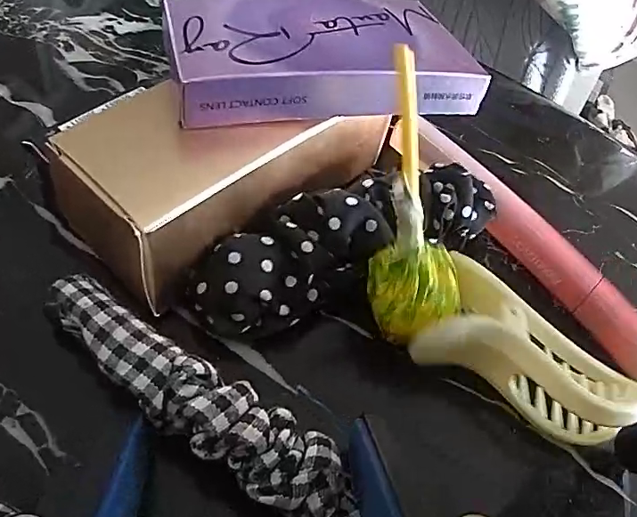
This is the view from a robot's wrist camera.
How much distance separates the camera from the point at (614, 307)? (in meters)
0.16 m
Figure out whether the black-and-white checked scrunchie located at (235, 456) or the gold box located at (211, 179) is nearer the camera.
The black-and-white checked scrunchie
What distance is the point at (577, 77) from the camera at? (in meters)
0.40 m
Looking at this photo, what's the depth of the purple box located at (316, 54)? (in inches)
5 in
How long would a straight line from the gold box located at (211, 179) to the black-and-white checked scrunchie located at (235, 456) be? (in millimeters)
64 mm
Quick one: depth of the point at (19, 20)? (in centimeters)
23 cm
